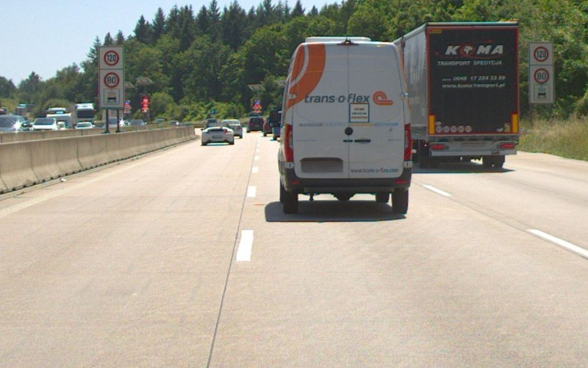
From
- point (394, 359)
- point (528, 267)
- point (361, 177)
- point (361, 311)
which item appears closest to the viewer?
point (394, 359)

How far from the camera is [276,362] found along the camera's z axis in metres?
12.7

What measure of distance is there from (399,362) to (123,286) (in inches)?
241

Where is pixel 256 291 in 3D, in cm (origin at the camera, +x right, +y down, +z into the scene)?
(-32, 91, 1772)

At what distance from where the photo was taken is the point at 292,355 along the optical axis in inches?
515

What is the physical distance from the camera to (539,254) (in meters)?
22.2

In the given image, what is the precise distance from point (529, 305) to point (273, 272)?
12.9 ft

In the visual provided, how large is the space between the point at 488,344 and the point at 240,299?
3714mm

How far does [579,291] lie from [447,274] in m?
2.28

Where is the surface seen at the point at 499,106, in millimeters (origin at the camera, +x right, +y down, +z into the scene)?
(5572, -2066, 56199)

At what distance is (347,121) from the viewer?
1162 inches

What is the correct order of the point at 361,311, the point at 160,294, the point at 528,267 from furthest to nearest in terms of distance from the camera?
1. the point at 528,267
2. the point at 160,294
3. the point at 361,311

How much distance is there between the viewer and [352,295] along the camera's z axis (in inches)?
685

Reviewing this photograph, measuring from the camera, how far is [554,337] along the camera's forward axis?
1420 cm

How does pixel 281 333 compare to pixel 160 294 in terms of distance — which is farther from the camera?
pixel 160 294

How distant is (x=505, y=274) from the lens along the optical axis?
19.6 meters

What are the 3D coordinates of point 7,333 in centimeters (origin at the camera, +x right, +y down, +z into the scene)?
(-199, 103, 1452)

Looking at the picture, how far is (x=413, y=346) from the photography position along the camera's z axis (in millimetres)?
13534

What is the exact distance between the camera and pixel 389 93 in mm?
29590

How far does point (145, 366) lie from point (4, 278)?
691cm

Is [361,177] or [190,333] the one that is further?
[361,177]

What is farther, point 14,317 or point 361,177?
point 361,177

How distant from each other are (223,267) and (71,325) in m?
5.26
